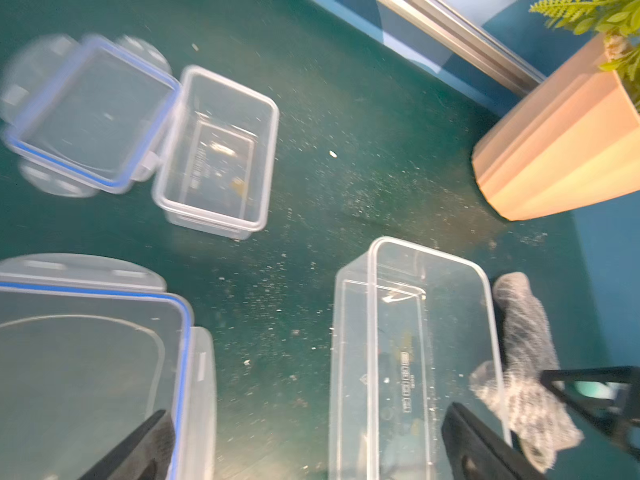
Query: left or right of the jaws: the small lid at 86,101
Result: Left.
Query: left or right of the jaws: the grey fluffy cloth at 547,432
Result: Right.
Query: Teleop check — nudging the hand 30 centimetres forward, would it still be short of the small lid at 86,101? Return a boolean.
Result: False
Query: how far do I still have to push forward to be even with the grey fluffy cloth
Result: 13.4 centimetres.
Query: To aim straight at the grey fluffy cloth, how far up or down in the end effector's frame should the gripper travel?
Result: 23.1 centimetres down.
